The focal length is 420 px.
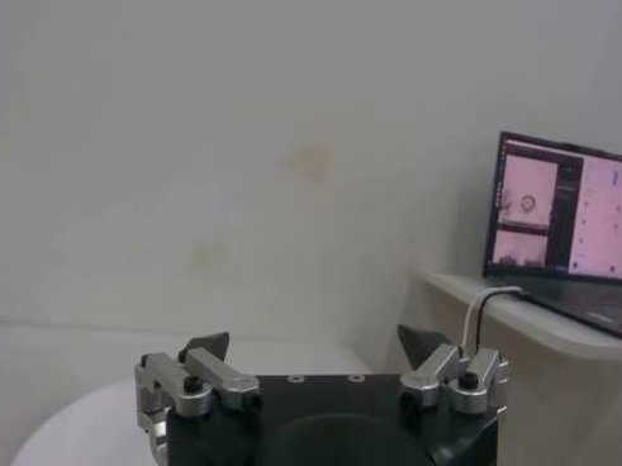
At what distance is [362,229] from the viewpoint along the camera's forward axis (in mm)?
771

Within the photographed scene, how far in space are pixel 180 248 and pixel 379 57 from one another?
481mm

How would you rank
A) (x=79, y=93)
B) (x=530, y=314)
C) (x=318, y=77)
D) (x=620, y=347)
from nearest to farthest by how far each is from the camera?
1. (x=620, y=347)
2. (x=530, y=314)
3. (x=79, y=93)
4. (x=318, y=77)

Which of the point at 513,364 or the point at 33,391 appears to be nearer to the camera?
the point at 33,391

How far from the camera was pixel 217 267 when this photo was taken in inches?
28.19

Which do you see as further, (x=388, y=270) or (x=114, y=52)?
(x=388, y=270)

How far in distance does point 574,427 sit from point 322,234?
69.8 cm

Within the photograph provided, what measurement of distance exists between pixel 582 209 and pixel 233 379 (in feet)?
2.684

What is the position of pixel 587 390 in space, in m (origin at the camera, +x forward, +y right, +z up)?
(0.895, 0.588, -0.336)

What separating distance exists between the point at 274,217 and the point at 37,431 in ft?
1.501

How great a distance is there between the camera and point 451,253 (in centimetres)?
82.0

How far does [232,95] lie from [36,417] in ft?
1.723

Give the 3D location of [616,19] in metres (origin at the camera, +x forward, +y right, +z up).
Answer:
(0.855, 0.609, 0.426)

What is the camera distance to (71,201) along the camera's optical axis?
0.651 m

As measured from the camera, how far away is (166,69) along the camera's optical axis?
0.662m

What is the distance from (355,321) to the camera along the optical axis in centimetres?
78.7

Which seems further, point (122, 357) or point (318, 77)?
point (318, 77)

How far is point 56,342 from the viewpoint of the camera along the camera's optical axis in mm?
599

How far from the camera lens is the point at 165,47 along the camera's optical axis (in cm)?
65.8

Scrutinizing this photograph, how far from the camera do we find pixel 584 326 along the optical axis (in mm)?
523

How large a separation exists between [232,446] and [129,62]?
2.205 ft

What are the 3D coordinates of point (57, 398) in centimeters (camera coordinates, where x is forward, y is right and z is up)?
(46.6, -29.4, -19.1)

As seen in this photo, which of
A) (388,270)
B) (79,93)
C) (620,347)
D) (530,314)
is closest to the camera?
(620,347)
